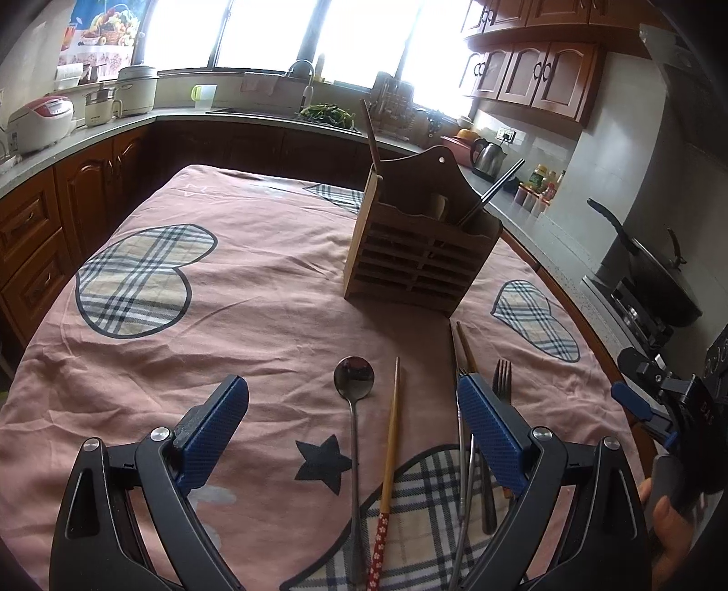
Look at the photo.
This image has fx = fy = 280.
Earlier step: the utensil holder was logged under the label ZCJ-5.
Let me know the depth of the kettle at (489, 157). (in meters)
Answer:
About 1.257 m.
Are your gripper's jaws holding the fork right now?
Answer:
No, they aren't.
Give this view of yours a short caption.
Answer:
A gripper reaches over utensils laid out before a wooden holder in a kitchen.
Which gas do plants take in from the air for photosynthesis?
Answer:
Carbon dioxide
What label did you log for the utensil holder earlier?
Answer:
ZCJ-5
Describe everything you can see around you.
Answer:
I'm in a kitchen, facing a table covered with a pink cloth patterned with plaid hearts and a star. Utensils lie on the cloth in front of a wooden holder. Behind it are counters with appliances, brown cabinets and bright windows, and a dark pan sits on the stove to the right.
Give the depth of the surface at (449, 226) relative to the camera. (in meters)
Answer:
About 0.260 m.
